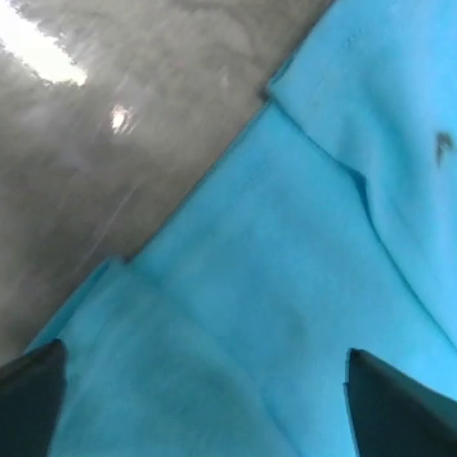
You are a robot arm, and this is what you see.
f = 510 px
The forward offset of the cloth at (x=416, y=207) from the gripper's fingertips along the gripper's pointing direction is 6.5 cm.
Seen from the wrist camera, the cloth is offset from the fingertips by 7.7 cm to the right.
